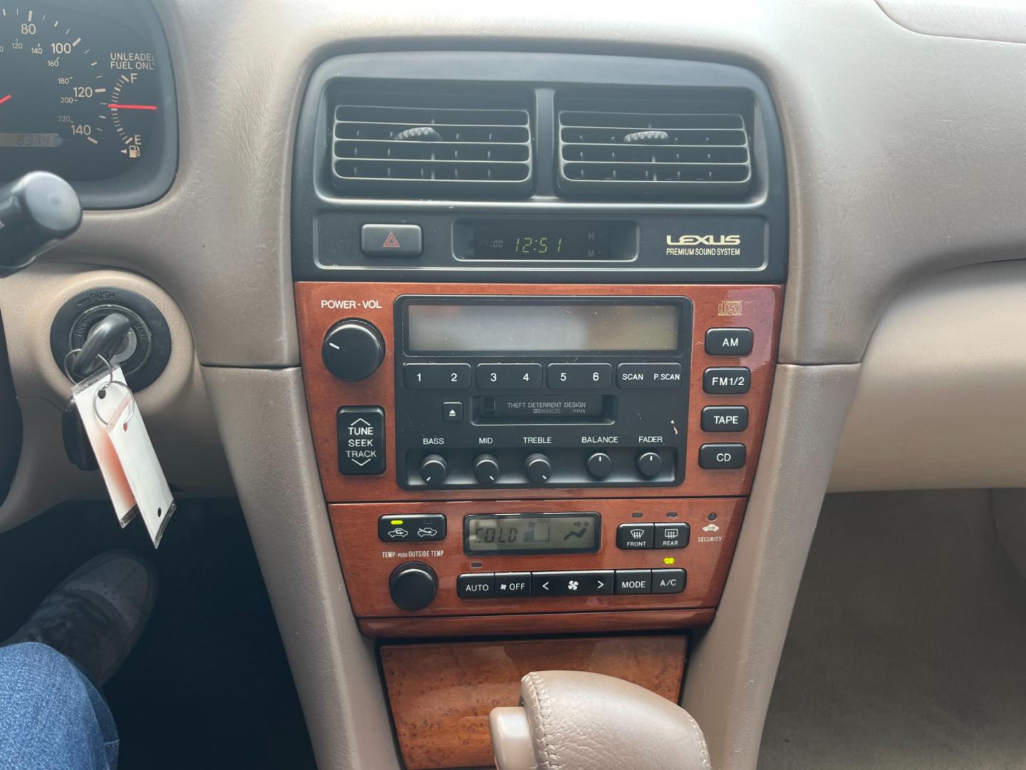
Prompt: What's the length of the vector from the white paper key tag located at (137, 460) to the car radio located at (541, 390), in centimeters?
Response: roughly 19.7 centimeters

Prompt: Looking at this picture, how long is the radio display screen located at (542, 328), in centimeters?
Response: roughly 13.5 centimeters

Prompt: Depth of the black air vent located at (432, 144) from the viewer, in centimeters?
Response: roughly 51.8 centimeters

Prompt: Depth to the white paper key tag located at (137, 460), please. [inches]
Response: roughly 20.4 inches

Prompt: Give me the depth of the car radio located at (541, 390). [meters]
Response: roughly 0.541 meters

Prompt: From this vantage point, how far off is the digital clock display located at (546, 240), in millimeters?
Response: roughly 536 millimeters

